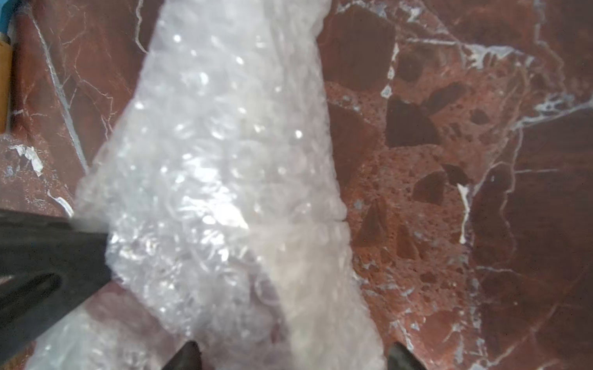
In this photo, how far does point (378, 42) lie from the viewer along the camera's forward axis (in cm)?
15.1

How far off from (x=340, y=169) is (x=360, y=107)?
34 mm

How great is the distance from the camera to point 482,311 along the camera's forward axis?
0.12m

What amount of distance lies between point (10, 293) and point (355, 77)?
16.7cm

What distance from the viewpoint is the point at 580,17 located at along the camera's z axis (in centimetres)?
12.4

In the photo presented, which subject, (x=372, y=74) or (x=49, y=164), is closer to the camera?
(x=372, y=74)

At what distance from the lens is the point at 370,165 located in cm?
14.5

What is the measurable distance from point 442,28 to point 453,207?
8.6cm

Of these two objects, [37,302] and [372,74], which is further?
[372,74]

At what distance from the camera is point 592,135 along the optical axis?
11.8 cm

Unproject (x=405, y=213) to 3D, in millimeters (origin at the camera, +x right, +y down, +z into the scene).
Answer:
(56, 14, 137)

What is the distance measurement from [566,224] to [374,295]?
8.9 centimetres

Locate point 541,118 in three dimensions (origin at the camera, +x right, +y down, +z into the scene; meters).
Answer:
(0.112, -0.028, 0.124)

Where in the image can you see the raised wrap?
(225,169)

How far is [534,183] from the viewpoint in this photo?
0.12m

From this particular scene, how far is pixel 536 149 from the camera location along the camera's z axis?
0.12m

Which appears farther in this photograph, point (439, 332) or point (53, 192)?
point (53, 192)

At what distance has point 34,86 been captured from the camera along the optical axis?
0.24 metres
